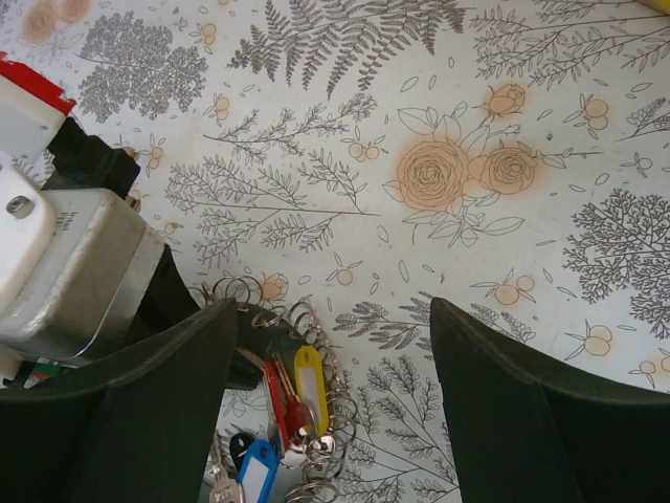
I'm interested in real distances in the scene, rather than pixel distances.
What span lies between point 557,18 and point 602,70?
3.9 centimetres

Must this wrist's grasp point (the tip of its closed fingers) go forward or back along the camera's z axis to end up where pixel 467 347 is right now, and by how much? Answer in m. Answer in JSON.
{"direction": "back", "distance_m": 0.042}

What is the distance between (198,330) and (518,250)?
17.1 cm

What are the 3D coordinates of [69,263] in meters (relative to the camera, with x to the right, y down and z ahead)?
(-0.061, 0.002, 0.093)

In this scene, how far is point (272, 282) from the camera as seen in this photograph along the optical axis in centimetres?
25.7

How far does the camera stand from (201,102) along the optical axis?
289 mm

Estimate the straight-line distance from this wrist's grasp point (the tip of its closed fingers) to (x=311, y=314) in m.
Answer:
0.10

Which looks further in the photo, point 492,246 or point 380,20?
point 380,20

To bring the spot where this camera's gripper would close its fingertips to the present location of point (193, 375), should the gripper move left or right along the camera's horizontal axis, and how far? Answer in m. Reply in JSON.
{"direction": "left", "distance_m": 0.036}

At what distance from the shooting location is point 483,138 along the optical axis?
227 mm

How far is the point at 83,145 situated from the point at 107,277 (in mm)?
36

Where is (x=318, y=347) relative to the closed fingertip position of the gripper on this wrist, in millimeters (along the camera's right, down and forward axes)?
(-8, 35, 94)

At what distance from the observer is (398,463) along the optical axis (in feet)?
0.73

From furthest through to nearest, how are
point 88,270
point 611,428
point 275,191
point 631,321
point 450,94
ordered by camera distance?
point 275,191, point 450,94, point 631,321, point 88,270, point 611,428

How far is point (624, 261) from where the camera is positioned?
20.0 centimetres

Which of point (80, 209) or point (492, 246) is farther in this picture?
point (492, 246)

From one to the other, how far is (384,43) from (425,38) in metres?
0.03

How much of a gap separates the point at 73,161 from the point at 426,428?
0.20 m

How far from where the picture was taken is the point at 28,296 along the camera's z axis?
0.09 meters

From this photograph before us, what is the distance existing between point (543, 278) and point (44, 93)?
0.710ft

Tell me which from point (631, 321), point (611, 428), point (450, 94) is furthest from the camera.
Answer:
point (450, 94)

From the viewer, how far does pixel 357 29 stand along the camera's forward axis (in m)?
0.26

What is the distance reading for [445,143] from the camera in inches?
9.17

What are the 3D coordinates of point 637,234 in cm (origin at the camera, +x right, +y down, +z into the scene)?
(14.8, -1.1, 19.9)

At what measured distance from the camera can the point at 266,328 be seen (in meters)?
0.25

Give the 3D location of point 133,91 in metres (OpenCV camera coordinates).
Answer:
(-0.154, -0.125, 0.310)

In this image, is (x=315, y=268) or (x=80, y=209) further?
(x=315, y=268)
